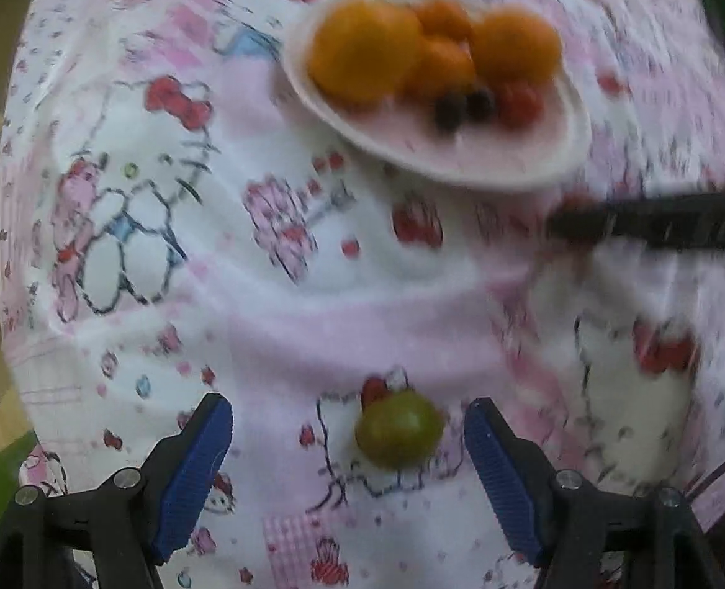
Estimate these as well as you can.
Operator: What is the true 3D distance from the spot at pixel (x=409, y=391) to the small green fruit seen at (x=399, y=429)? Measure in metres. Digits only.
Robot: 0.027
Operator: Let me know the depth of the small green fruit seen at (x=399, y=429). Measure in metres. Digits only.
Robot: 0.130
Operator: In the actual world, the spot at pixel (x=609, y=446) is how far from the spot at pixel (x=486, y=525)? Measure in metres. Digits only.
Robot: 0.073
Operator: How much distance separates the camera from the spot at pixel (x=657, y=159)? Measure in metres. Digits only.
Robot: 0.232
